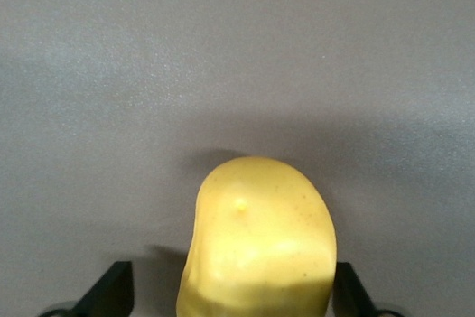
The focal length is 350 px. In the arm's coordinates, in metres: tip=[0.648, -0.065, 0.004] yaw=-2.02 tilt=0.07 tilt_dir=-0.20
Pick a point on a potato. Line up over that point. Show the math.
Potato: at (258, 267)
Where the gripper would land: (233, 286)
Offset right in the picture: about 0.013 m
Offset up in the picture: about 0.024 m
Picture right, in the arm's axes = (cos(yaw), sin(yaw)) = (cos(-2.02), sin(-2.02)) = (-0.434, -0.901)
Picture up, in the arm's axes = (-sin(yaw), cos(yaw)) = (0.901, -0.434)
Move = offset right * picture right + offset up * picture up = 0.013 * (-0.434, -0.901) + 0.024 * (0.901, -0.434) = (0.016, -0.022) m
Goal = tip + move = (0.648, -0.065) + (0.016, -0.022) = (0.664, -0.087) m
Distance to move = sqrt(0.016^2 + (-0.022)^2) = 0.027 m
Lined up already (within 0.02 m)? 0.027 >= 0.02, so no
